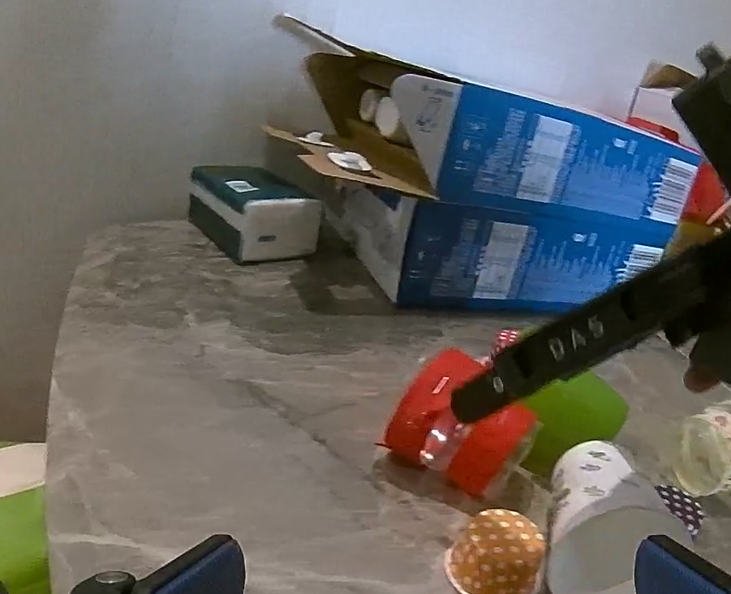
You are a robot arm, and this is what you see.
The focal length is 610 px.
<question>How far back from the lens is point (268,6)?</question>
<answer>619 millimeters</answer>
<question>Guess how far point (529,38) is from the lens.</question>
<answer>746 millimeters</answer>
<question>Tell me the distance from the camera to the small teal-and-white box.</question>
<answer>565 millimeters</answer>
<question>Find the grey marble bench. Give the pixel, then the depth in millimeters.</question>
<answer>(212,393), 380 millimeters</answer>
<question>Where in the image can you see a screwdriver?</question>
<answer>Not found</answer>
